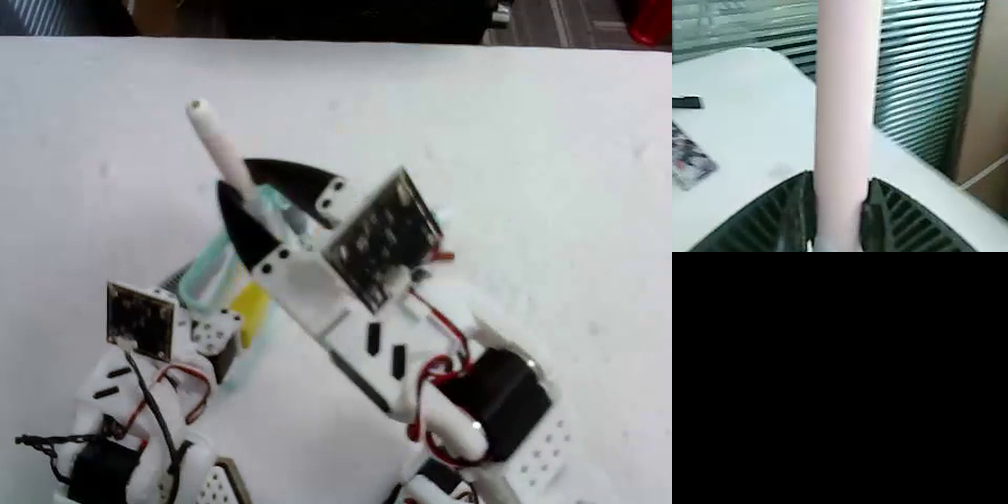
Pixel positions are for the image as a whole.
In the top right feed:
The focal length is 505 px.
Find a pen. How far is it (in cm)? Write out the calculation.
Pixel: (845, 38)
Edge pixels: (815, 133), (871, 135)
Apparent span = √((871 - 815)² + (135 - 133)²) = 56 px
Actual span ≈ 1.3 cm
Distance from the camera = focal length · actual span / apparent span = 505 · 1.3 / 56 = 11.7 cm
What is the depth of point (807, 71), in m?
1.016
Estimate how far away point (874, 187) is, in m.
0.128
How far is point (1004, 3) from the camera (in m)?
1.231
